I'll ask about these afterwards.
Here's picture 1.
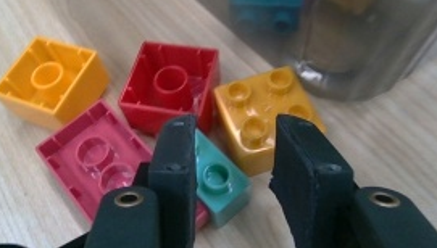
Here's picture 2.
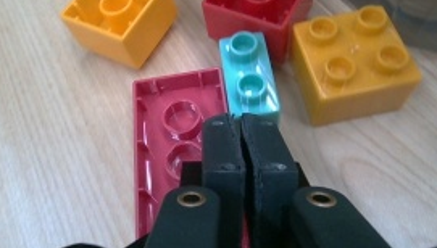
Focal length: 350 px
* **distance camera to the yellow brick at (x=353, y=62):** 0.110 m
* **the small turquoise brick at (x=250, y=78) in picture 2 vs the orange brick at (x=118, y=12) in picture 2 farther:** The orange brick
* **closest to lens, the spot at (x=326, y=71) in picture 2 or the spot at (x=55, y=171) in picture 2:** The spot at (x=326, y=71) in picture 2
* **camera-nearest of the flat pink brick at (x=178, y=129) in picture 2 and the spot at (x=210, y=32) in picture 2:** The flat pink brick at (x=178, y=129) in picture 2
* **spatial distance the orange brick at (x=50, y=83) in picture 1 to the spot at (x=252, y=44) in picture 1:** 0.088 m
